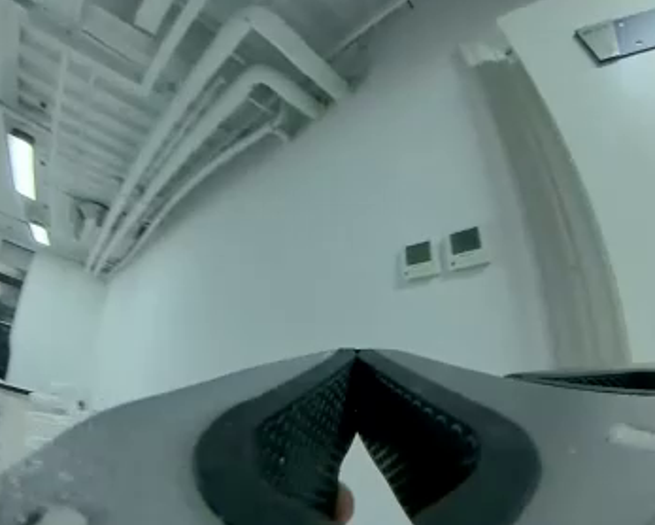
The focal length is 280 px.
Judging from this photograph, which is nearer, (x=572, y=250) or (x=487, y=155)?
(x=572, y=250)

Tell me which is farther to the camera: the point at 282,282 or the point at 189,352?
the point at 189,352

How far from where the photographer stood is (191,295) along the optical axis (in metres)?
1.425

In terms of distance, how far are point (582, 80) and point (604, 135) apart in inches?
5.05

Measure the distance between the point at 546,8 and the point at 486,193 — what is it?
18.85 inches

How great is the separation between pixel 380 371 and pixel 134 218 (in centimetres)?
246.1

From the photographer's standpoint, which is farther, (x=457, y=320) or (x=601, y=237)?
(x=457, y=320)

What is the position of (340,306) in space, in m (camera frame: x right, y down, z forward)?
(0.033, 0.114, 0.731)

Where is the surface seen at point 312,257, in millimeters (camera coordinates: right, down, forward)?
(-46, -14, 856)

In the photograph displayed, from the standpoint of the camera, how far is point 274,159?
1.202 metres

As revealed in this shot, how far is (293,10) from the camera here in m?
0.864

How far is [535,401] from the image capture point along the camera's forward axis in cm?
6.5

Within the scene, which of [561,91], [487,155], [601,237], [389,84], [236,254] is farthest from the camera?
[236,254]

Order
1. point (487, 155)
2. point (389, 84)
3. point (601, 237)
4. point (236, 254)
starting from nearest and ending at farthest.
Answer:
1. point (601, 237)
2. point (487, 155)
3. point (389, 84)
4. point (236, 254)

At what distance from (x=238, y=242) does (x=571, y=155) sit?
45.99 inches

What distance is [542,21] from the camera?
1.256 ft

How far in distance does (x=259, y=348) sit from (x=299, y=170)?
650 millimetres

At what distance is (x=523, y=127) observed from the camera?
19.05 inches

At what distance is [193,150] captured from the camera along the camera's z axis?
50.34 inches

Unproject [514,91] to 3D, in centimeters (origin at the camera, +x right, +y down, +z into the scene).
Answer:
(43.9, -38.8, 50.6)

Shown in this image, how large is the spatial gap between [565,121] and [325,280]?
663 mm

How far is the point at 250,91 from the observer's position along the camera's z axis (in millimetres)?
947

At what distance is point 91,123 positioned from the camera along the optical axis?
1.408 metres
